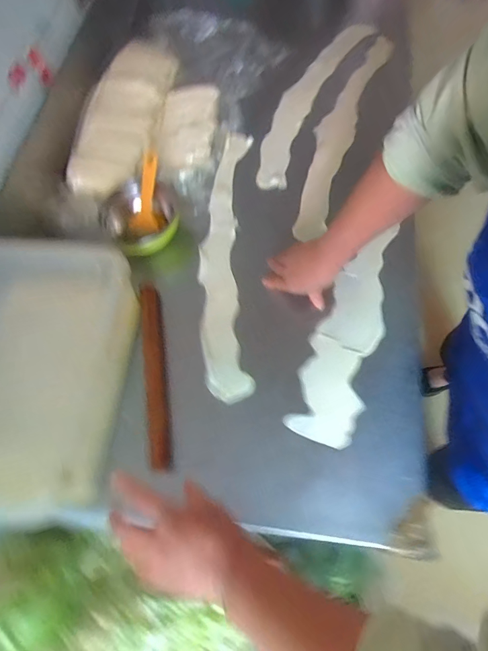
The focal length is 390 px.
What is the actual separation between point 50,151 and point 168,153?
23.1 centimetres

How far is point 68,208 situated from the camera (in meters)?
0.744

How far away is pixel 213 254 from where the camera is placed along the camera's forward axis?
0.704 m

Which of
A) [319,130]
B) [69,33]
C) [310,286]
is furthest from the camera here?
[69,33]

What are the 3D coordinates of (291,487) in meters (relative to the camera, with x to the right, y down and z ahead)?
(0.069, 0.226, 0.540)

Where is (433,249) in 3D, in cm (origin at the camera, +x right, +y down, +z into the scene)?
(55.4, -22.1, 108.7)

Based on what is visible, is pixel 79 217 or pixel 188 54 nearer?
pixel 79 217

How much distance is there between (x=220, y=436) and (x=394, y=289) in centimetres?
78.4

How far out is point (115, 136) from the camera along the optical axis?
0.812 metres

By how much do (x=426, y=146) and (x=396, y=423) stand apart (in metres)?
0.373

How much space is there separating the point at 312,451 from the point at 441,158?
1.336ft

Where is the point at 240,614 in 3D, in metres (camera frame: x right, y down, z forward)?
(-0.001, 0.222, 0.301)

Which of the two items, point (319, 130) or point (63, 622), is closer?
point (63, 622)

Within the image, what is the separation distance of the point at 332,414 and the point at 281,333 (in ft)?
0.501

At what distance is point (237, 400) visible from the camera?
597 millimetres

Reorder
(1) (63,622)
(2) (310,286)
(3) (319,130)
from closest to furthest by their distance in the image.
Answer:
(2) (310,286) < (1) (63,622) < (3) (319,130)

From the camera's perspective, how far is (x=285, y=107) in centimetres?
80.7

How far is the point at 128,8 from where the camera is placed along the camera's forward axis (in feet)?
2.790

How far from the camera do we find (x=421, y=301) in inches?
44.22

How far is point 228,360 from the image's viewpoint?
62.3 centimetres

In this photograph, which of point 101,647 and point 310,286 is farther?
point 101,647

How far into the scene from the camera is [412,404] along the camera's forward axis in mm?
562

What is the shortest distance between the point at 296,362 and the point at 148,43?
79.9 centimetres
